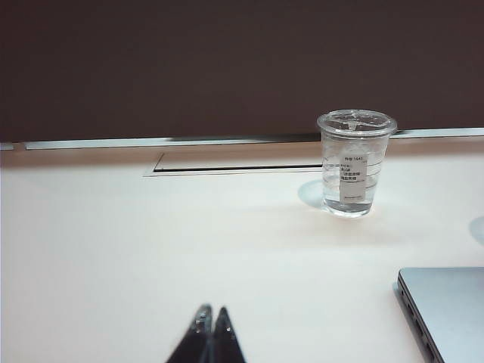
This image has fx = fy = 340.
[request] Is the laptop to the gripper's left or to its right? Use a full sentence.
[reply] With the gripper as reference, the laptop sits to the right.
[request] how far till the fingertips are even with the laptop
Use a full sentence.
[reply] Projected onto the approach axis, the distance from the fingertips to the laptop comes to 15.1 cm.
